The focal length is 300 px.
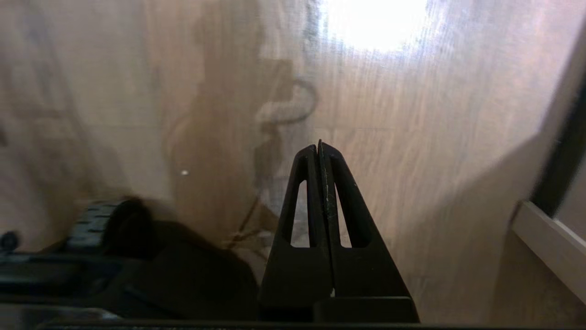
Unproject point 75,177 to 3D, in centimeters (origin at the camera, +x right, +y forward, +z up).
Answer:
(-38.9, 52.7, -3.0)

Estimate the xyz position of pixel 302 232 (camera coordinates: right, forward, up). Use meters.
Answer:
(0.020, 0.544, -0.131)

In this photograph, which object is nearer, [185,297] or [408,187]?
[185,297]

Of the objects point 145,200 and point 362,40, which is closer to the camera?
point 362,40

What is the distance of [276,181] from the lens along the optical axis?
20.06 inches

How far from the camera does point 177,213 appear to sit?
548 mm

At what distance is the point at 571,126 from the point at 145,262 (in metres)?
0.629

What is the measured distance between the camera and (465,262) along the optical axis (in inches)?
22.46

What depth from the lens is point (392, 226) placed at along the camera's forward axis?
54.1 centimetres

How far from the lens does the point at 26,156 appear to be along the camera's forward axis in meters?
0.515

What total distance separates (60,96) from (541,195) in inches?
31.40

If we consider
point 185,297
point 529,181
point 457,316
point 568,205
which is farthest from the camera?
point 457,316

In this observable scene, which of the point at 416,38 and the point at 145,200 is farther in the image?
the point at 145,200

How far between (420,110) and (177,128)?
38.3 cm

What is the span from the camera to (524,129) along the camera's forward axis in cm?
45.4

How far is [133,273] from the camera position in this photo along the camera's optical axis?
0.353 m

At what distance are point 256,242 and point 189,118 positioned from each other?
0.853 feet

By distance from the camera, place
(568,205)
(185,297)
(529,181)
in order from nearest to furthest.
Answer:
(185,297) → (568,205) → (529,181)

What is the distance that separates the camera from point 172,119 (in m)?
0.472

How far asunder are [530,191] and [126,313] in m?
0.627

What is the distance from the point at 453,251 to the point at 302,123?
39.0 centimetres

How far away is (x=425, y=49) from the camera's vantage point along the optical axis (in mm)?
413

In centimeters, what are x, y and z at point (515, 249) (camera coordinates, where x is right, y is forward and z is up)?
(42.8, 55.3, -17.0)
